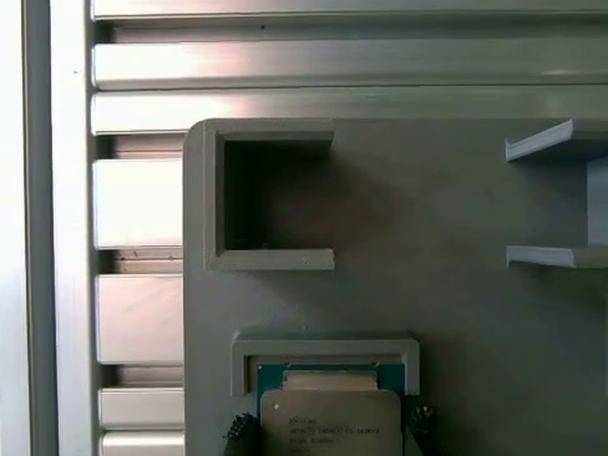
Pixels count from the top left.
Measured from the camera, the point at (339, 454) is 5.8 in away.
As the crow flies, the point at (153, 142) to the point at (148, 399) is 3.5 in.
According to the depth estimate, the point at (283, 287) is 6.5 in from the camera.
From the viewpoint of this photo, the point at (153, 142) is 6.8 in away.
